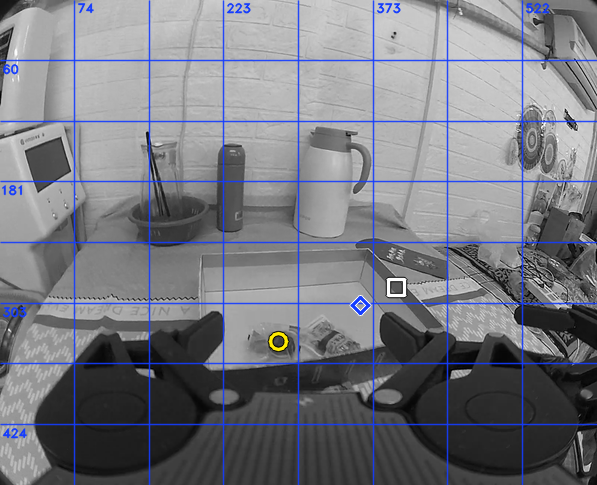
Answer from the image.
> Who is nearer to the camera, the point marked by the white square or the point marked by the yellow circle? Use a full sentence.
Of the point marked by the white square and the point marked by the yellow circle, the one in front from the camera's view is the point marked by the yellow circle.
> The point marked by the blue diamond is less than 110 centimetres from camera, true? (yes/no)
yes
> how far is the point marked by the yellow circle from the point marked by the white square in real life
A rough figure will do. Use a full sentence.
The point marked by the white square and the point marked by the yellow circle are 20 centimetres apart.
